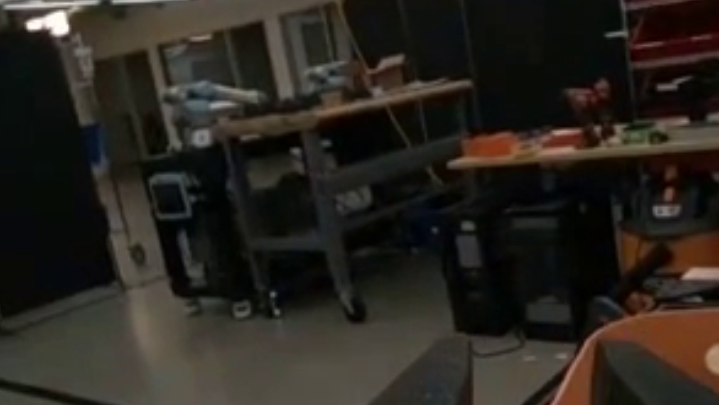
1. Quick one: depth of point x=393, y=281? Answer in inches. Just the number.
160.6
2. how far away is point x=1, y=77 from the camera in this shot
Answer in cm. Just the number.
442.5
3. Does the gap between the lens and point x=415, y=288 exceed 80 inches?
Yes
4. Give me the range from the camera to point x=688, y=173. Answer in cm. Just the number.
276.1
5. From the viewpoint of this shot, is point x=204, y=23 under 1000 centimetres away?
Yes
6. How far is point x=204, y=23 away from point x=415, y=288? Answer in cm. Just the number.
282.9
